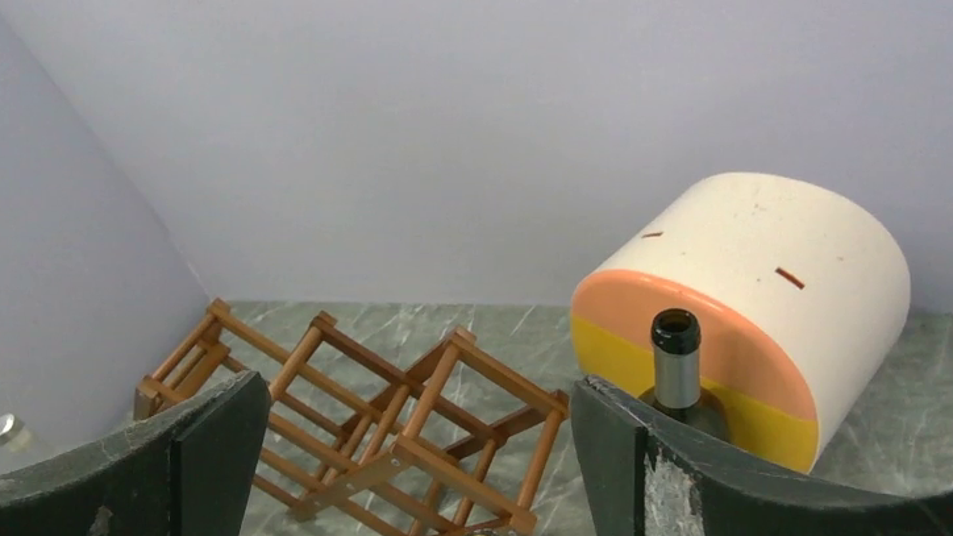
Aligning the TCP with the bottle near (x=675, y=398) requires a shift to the right.
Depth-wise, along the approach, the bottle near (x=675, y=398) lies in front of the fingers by 12.1 cm.
